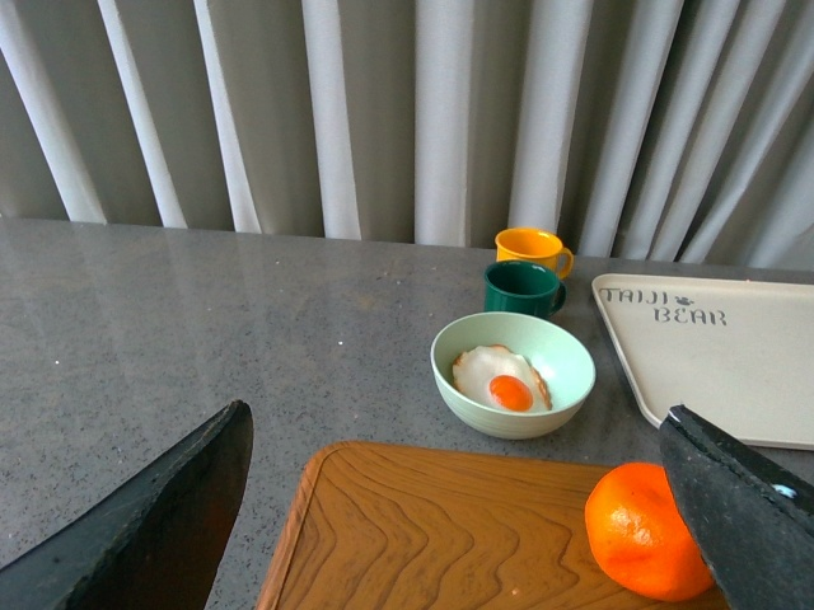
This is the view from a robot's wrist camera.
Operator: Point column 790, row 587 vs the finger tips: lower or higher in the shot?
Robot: Lower
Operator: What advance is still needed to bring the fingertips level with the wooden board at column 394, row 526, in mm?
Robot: 132 millimeters
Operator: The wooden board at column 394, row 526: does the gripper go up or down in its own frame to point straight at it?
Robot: Down
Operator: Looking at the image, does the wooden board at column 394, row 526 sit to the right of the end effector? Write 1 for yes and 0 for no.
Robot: 0
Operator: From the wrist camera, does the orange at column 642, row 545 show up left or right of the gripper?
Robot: Right
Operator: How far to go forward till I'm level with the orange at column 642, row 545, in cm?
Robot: 8.9 centimeters
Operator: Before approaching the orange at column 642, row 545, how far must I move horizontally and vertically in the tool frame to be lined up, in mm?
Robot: Right: 114 millimeters, down: 167 millimeters
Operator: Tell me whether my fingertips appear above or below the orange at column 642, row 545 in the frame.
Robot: Above
